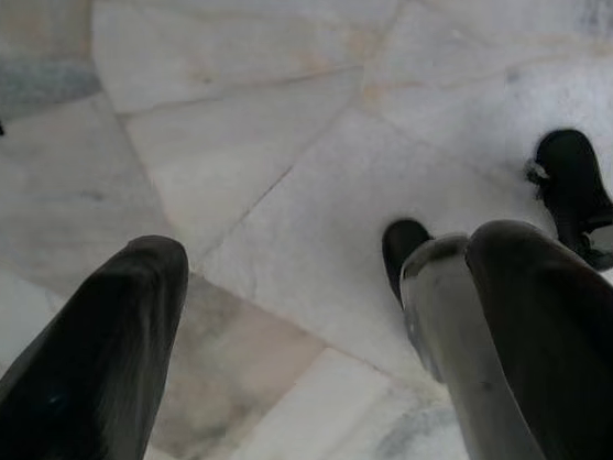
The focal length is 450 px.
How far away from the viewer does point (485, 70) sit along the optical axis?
56.3 cm

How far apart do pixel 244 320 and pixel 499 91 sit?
18.06 inches

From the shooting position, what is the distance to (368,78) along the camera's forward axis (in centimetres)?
57.3

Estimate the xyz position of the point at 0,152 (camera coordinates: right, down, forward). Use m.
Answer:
(-0.435, -0.110, 0.624)

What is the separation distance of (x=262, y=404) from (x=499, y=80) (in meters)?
0.557

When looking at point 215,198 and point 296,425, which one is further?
point 296,425

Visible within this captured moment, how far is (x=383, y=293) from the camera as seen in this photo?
2.056ft

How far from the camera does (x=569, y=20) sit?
0.546 meters

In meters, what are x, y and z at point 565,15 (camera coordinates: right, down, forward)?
(0.314, -0.260, 0.545)

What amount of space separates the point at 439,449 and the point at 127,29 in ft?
2.426

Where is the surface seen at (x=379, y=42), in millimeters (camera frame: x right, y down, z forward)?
(91, -236, 563)

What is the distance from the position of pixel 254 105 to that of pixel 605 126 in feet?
1.466

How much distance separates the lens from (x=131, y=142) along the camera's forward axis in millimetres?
608

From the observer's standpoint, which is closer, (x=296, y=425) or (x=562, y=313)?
(x=562, y=313)

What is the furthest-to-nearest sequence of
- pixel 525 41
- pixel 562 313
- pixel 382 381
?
pixel 382 381
pixel 525 41
pixel 562 313

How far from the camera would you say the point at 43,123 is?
24.07 inches

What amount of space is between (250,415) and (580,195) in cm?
54.5

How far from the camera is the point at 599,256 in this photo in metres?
0.542

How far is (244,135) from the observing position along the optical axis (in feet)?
1.956

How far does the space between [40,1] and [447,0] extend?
525 millimetres

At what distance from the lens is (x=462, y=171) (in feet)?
1.933

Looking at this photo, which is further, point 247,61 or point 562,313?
point 247,61

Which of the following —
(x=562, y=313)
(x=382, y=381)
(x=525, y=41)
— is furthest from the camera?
(x=382, y=381)
